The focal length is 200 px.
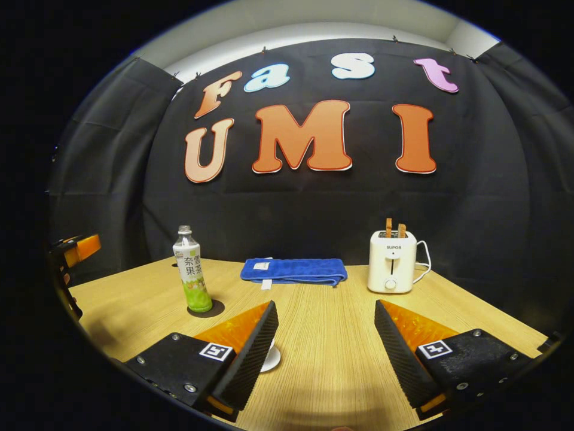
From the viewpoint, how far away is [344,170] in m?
0.631

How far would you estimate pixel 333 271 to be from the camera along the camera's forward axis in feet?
1.907

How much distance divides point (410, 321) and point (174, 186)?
1.046 meters

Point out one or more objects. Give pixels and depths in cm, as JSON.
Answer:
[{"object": "folded blue towel", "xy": [294, 270], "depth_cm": 61.3}, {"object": "table", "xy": [328, 359], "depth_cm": 19.6}, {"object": "bottle", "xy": [192, 278], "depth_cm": 33.8}, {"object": "dark round coaster", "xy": [216, 307], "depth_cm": 37.7}, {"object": "toaster", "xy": [391, 269], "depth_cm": 39.2}]

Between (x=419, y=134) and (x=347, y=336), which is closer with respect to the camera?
(x=347, y=336)

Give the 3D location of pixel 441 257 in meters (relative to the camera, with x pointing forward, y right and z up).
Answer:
(0.544, 0.591, -0.186)

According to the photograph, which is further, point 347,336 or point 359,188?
point 359,188

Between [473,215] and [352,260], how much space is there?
0.527m

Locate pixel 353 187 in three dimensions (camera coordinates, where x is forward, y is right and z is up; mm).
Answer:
(632, 230, 112)

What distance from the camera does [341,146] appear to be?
619mm

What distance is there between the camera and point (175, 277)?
1.856ft

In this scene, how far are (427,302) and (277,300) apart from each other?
368 mm

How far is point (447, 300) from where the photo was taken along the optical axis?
0.917 ft

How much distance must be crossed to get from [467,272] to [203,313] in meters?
0.877

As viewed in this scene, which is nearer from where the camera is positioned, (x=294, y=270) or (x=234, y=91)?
(x=294, y=270)

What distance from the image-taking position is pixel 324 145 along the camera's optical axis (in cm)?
63.5

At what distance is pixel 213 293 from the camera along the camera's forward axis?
46.3 centimetres

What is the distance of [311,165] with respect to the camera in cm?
65.9
